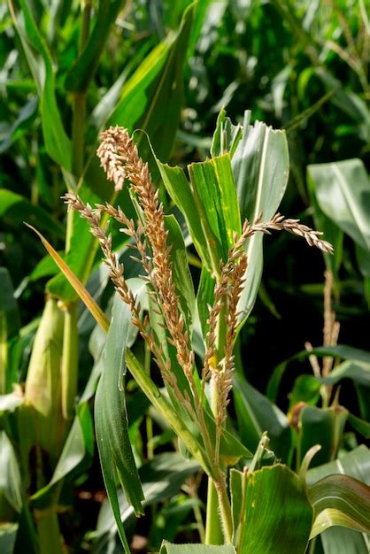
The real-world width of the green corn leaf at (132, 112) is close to 0.09 m.
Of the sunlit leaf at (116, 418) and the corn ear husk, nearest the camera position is the sunlit leaf.
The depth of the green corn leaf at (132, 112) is 1.48 m.
